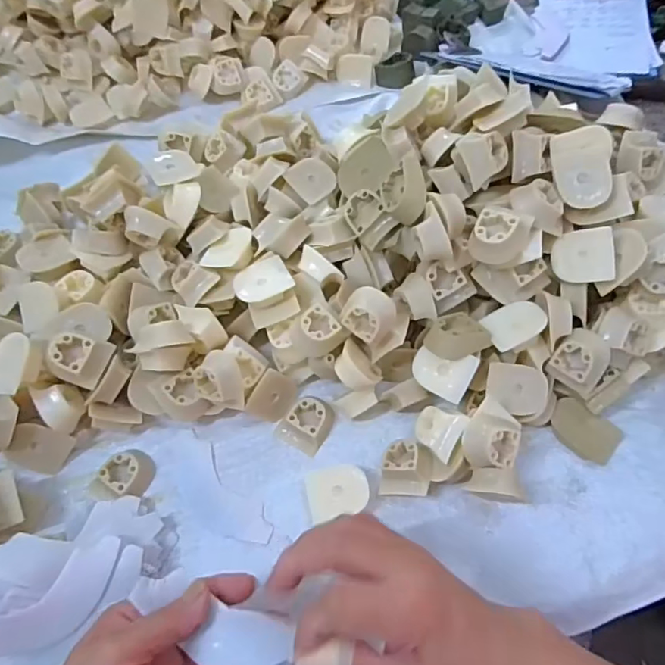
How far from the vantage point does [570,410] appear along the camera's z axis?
1.512ft

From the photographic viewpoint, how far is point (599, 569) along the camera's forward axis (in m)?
0.407

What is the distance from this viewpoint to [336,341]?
449mm

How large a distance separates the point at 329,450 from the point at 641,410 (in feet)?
0.924

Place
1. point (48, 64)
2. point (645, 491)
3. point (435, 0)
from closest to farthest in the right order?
point (645, 491)
point (48, 64)
point (435, 0)

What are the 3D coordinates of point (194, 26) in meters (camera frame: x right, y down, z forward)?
(-0.172, -0.380, 0.653)

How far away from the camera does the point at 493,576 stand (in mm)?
410

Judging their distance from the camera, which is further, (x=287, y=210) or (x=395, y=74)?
(x=395, y=74)

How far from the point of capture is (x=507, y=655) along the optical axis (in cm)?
27.3

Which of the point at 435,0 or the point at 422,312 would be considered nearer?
the point at 422,312

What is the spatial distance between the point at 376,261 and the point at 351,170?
0.089 metres

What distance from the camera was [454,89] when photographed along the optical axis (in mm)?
486

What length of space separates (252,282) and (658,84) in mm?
604

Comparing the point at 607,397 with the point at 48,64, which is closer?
the point at 607,397

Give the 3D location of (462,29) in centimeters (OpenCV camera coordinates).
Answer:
(18.0, -42.1, 72.8)

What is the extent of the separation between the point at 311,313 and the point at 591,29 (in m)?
0.630

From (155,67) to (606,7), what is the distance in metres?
0.641

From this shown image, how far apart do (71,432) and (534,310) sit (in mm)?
402

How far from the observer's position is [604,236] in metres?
0.413

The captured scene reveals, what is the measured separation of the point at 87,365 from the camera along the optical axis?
1.406 ft

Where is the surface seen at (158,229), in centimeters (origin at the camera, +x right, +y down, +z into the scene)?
(-15.8, -9.4, 47.9)

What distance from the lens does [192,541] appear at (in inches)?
16.54

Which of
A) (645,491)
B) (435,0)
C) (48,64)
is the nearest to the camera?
(645,491)
